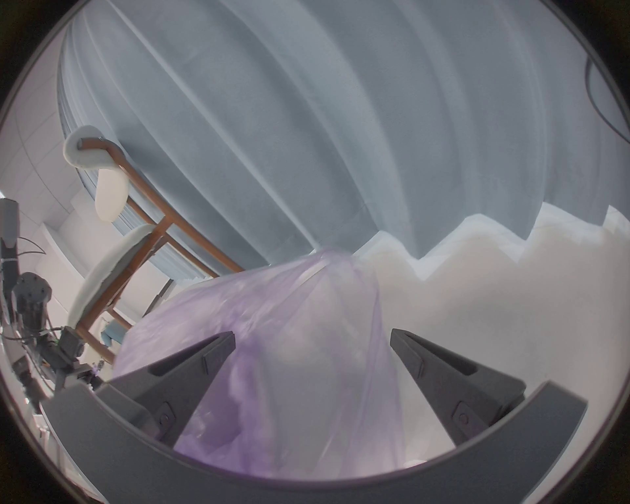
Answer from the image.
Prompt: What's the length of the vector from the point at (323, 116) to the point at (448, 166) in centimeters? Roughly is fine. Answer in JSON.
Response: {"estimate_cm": 20}

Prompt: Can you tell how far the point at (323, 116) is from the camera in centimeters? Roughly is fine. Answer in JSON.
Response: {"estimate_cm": 23}

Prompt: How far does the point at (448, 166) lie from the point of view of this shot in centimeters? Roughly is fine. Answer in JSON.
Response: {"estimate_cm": 18}

